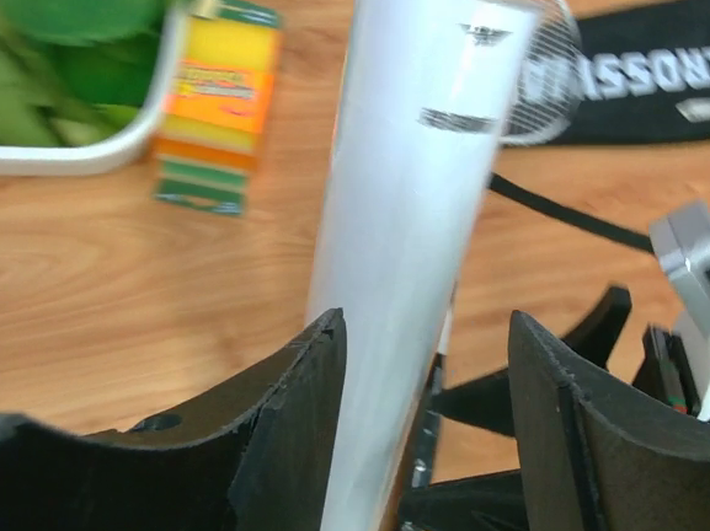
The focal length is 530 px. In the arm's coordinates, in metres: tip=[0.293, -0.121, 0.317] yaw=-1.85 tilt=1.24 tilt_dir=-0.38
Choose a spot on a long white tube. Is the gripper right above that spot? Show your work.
Long white tube: at (442, 36)
Where the gripper would land: (376, 355)
Gap right in the image ≈ 0.000 m
Gap up in the image ≈ 0.085 m
Image right, in the arm's axes = (cos(yaw), sin(yaw)) = (cos(-1.85), sin(-1.85)) = (-0.276, -0.961)
Image up, in the arm's axes = (-sin(yaw), cos(yaw)) = (0.961, -0.276)
Move = gap right × image right + gap up × image up = 0.000 × (-0.276, -0.961) + 0.085 × (0.961, -0.276) = (0.082, -0.023) m
Goal = tip + move = (0.293, -0.121) + (0.082, -0.023) = (0.375, -0.144) m
Length of the move = √(0.082² + (-0.023)²) = 0.085 m
Lined up (within 0.02 m)? 0.085 ≥ 0.02, so no
